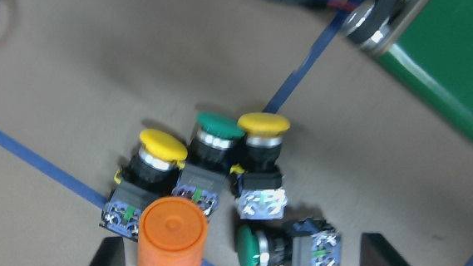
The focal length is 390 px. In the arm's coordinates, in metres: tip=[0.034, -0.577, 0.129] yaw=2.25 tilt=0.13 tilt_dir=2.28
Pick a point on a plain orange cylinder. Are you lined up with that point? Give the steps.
Plain orange cylinder: pixel (172, 230)
Spot straight below the gripper: (206, 166)
Error right in the image ≈ -0.027 m
Error up in the image ≈ -0.033 m
Image right, in the arm's axes = (cos(yaw), sin(yaw)) = (cos(2.25), sin(2.25)) = (-0.628, 0.778)
Image up, in the arm's axes = (-sin(yaw), cos(yaw)) = (-0.778, -0.628)
Move = error right × image right + error up × image up = -0.027 × (-0.628, 0.778) + (-0.033) × (-0.778, -0.628) = (0.043, 0.000) m
Target = tip + move = (0.034, -0.577) + (0.043, 0.000) = (0.077, -0.577) m
Length of the move = √(0.043² + 0.000²) = 0.043 m
Lined up (within 0.02 m)? 0.043 ≥ 0.02, so no
